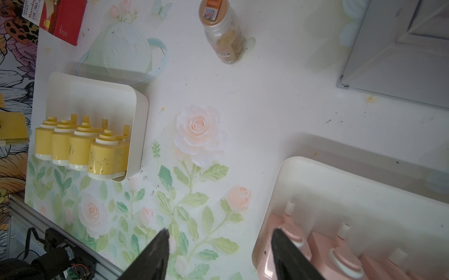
Query: What's the distance between the gripper's fingertips and the yellow bottle-shaped pencil sharpener located at (x=110, y=148)? Roughly is fine.
Result: 0.28 meters
